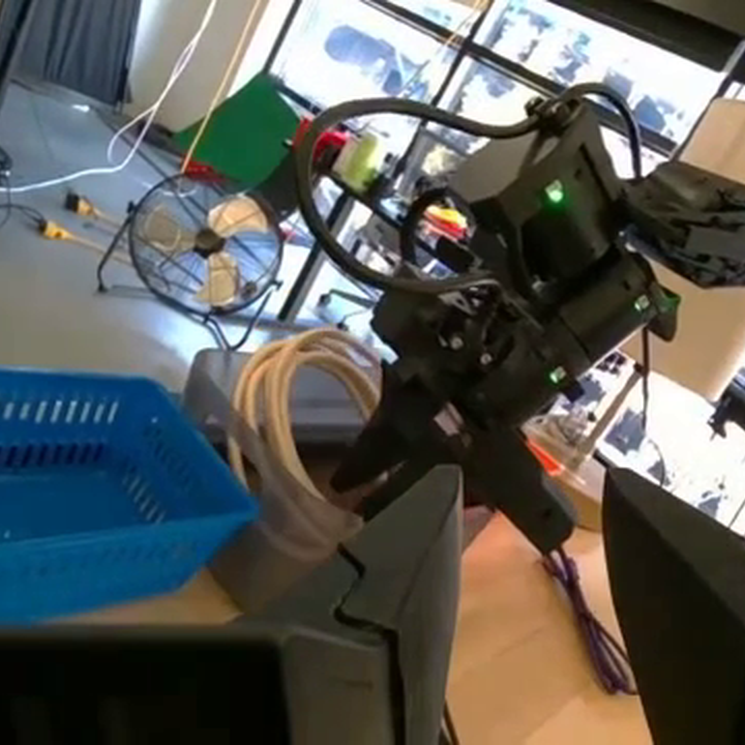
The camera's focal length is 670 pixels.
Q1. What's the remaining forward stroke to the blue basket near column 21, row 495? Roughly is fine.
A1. 18 cm

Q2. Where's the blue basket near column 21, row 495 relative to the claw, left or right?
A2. Left

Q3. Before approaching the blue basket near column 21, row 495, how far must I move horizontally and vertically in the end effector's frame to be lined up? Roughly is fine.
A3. Left by 22 cm and down by 10 cm

